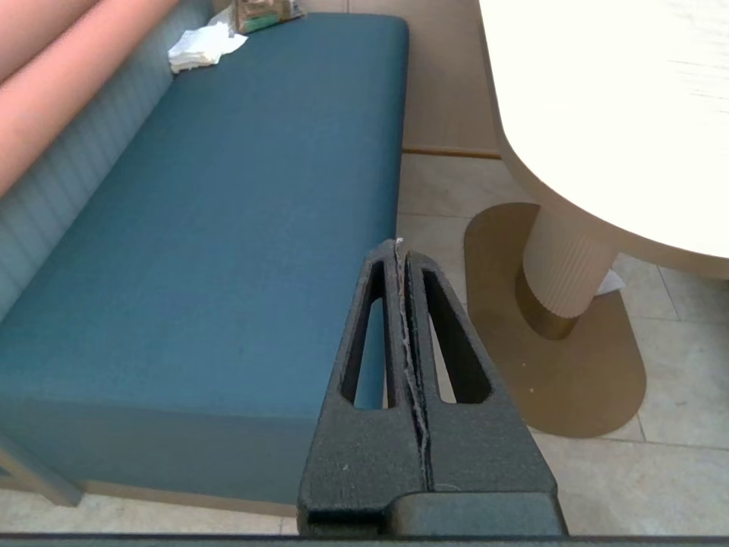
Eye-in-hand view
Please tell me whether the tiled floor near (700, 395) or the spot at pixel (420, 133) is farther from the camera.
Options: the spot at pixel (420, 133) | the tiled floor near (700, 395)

the spot at pixel (420, 133)

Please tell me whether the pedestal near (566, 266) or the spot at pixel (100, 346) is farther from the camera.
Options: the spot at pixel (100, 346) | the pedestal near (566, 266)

the pedestal near (566, 266)

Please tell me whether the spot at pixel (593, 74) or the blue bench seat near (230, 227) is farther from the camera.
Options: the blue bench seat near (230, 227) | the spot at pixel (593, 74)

the blue bench seat near (230, 227)

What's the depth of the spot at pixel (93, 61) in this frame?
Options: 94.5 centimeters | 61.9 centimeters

61.9 centimeters

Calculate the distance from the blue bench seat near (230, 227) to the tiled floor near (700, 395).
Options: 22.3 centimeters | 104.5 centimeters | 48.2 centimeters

104.5 centimeters

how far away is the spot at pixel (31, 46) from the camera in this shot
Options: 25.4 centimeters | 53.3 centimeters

53.3 centimeters

